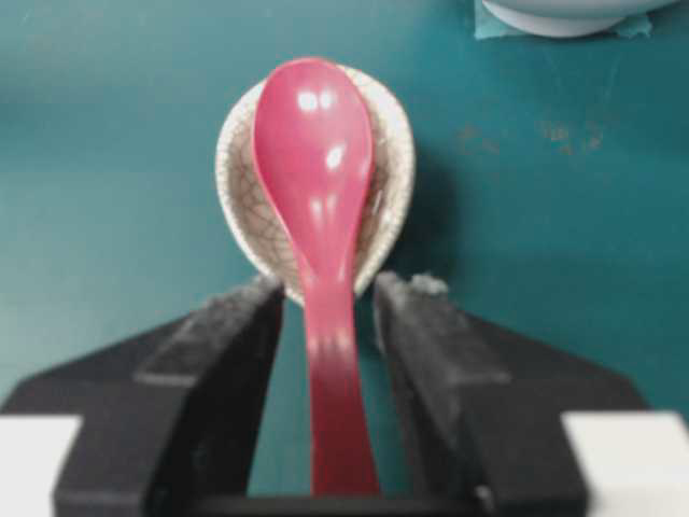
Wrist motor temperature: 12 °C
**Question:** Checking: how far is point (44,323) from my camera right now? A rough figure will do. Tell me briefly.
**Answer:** That's 23 centimeters.

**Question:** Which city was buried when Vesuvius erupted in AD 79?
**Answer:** Pompeii was buried by the eruption, along with nearby Herculaneum.

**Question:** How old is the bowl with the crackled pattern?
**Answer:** I can't tell the bowl's age from the photo.

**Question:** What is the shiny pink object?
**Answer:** It's a pink spoon.

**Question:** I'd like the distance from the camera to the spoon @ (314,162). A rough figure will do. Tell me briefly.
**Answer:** Roughly 22 centimeters from the viewpoint.

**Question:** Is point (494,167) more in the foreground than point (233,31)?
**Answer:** Yes

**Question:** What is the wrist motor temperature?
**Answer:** 12 °C.

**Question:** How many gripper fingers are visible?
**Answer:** Two fingers.

